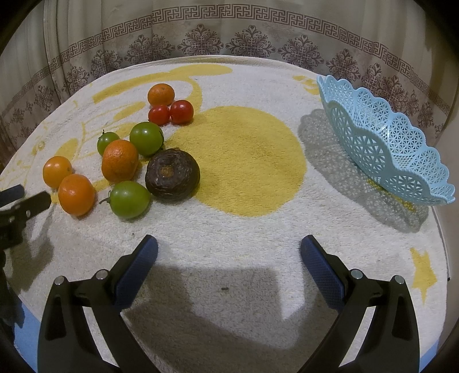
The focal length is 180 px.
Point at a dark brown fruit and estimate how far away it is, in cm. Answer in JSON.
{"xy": [172, 176], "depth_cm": 11.9}
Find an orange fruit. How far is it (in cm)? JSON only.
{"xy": [120, 158], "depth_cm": 12.0}
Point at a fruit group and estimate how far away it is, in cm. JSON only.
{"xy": [161, 93], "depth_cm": 20.8}
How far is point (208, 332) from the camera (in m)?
0.077
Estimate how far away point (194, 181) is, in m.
0.125
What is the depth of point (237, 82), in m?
0.276
